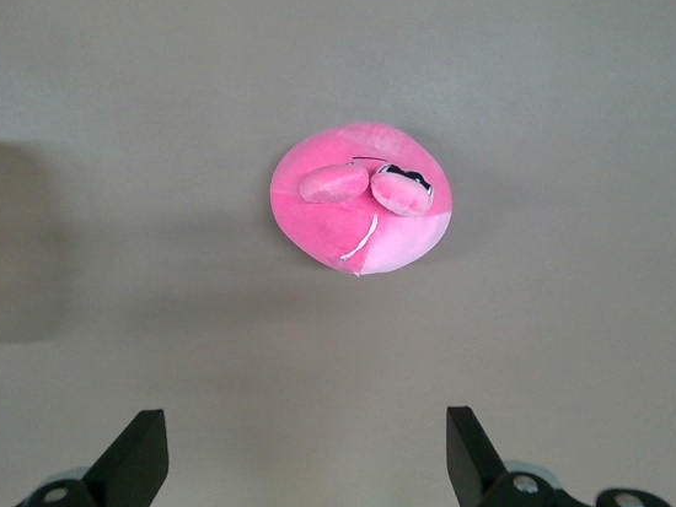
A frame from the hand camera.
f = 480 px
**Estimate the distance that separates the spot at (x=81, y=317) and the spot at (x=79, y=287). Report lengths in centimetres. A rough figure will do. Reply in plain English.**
The distance from the spot at (x=81, y=317) to the spot at (x=79, y=287) is 4 cm.

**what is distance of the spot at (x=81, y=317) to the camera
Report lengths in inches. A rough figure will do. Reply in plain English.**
In this image, the depth of the spot at (x=81, y=317) is roughly 24 in.

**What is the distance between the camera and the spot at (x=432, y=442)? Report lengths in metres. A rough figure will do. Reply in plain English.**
The spot at (x=432, y=442) has a depth from the camera of 0.64 m.

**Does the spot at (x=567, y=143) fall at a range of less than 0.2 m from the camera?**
no

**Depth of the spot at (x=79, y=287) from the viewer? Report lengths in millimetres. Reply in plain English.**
In this image, the depth of the spot at (x=79, y=287) is roughly 598 mm.

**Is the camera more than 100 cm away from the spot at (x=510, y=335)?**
no

